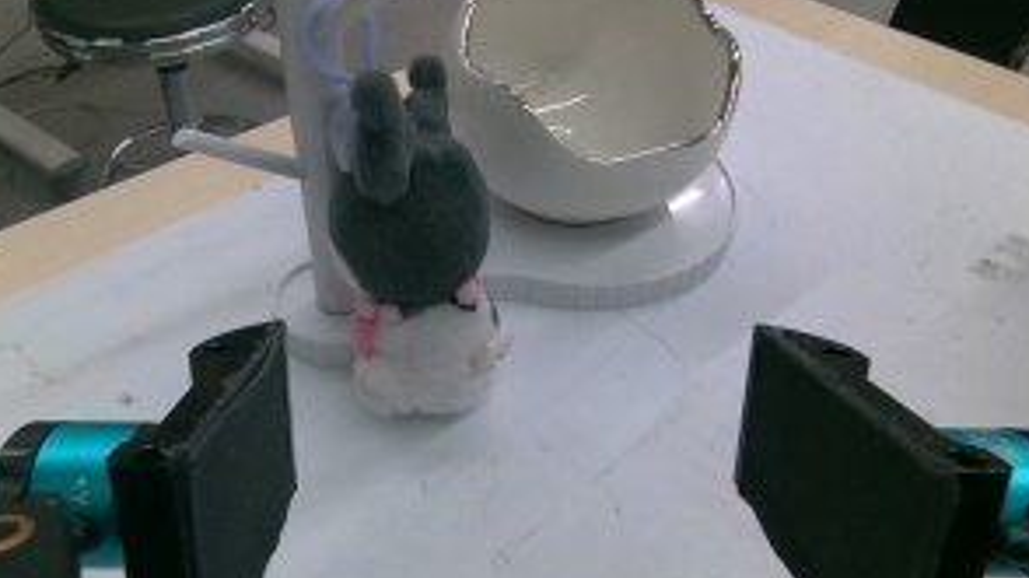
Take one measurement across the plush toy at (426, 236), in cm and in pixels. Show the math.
Physical span ≈ 5.2 cm
Edge pixels: (336, 249), (489, 227)
Span in the image = √((489 - 336)² + (249 - 227)²) = 155 px
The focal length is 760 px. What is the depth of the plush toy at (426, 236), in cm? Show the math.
Distance = focal length · physical span / span in the image = 760 · 5.2 / 155 = 25.5 cm
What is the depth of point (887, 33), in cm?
58.6
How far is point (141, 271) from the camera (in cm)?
35.7
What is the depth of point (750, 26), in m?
0.55
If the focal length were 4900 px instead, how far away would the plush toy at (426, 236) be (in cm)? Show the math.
Distance = focal length · physical span / span in the image = 4900 · 5.2 / 155 = 164.4 cm
